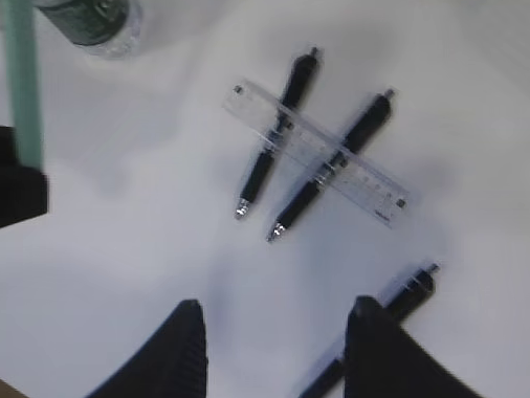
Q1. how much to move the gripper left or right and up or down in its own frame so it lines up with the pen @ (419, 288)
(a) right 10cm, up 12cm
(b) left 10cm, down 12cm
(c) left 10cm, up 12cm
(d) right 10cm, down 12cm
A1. (d) right 10cm, down 12cm

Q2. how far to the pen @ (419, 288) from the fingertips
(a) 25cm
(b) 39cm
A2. (a) 25cm

